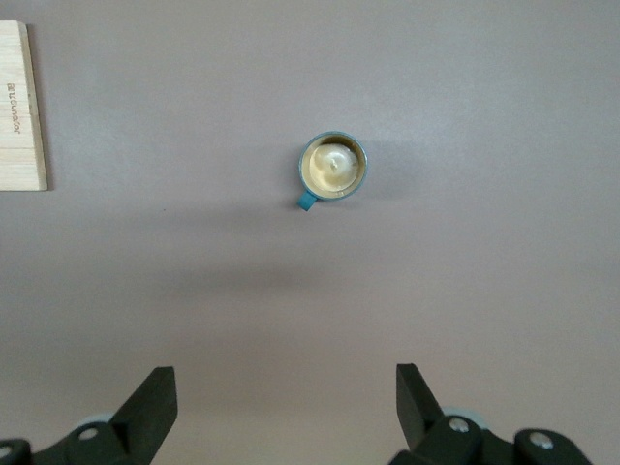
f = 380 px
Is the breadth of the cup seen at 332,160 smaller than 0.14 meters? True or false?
true

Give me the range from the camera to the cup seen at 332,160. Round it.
21 inches

